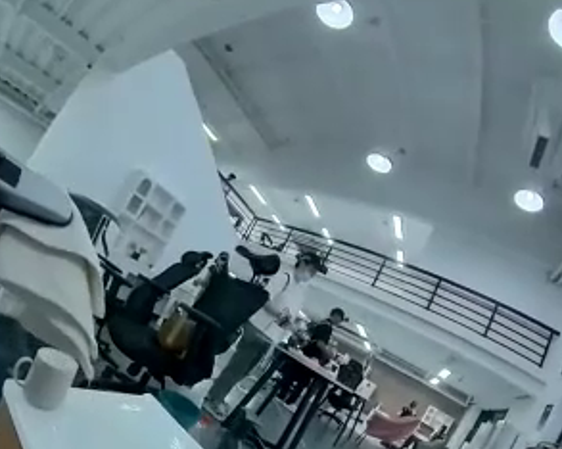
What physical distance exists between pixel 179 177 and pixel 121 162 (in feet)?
3.302

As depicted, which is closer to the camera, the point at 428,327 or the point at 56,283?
the point at 56,283

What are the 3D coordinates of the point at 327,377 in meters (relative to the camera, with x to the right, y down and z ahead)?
(0.362, 1.016, 1.851)

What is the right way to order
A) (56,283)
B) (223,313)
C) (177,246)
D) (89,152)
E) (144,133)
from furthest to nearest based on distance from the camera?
1. (177,246)
2. (144,133)
3. (89,152)
4. (223,313)
5. (56,283)

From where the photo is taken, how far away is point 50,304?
172mm

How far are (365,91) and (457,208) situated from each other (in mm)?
2692

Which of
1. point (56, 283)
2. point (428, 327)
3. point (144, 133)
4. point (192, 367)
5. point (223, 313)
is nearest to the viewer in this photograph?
point (56, 283)

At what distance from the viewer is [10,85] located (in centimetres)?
345.6

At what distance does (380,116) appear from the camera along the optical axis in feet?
16.349

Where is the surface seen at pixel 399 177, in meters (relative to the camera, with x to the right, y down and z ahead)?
(2.244, -0.935, 5.775)

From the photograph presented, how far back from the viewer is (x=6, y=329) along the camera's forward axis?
996mm

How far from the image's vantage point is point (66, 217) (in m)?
0.212

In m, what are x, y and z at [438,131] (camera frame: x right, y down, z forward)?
(2.504, -1.543, 4.740)

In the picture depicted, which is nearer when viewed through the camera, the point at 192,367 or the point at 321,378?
the point at 192,367

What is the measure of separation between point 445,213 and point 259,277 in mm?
4986

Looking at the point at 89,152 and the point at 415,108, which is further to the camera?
the point at 415,108

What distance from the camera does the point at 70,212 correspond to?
219 millimetres

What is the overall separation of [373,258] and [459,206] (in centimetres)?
204.2

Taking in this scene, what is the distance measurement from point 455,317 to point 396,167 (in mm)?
3037

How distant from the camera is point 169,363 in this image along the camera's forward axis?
1293mm

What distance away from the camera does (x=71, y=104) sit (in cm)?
250.9

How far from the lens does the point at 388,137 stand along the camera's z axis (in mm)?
5256

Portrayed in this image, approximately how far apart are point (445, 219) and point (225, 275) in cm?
528.1
